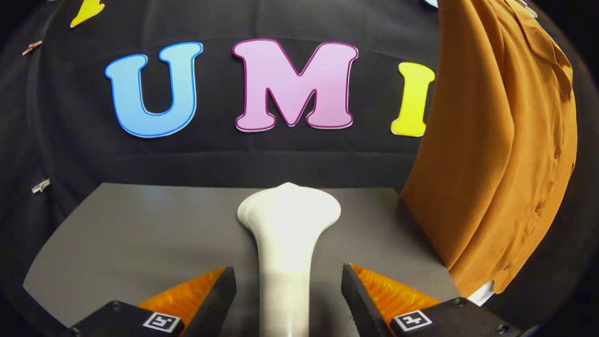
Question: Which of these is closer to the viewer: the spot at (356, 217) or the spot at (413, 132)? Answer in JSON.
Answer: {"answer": "spot at (356, 217)"}

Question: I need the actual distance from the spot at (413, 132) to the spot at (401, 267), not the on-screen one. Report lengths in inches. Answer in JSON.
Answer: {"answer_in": 26.9}

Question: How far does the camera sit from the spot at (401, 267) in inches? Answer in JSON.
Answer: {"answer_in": 7.2}

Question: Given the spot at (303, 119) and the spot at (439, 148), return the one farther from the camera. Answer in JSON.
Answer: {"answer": "spot at (303, 119)"}

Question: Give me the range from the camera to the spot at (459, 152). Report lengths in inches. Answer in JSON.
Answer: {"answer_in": 6.5}

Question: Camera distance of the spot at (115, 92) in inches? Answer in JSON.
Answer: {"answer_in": 17.6}

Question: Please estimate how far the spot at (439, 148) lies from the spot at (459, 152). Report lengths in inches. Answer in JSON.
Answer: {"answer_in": 1.4}

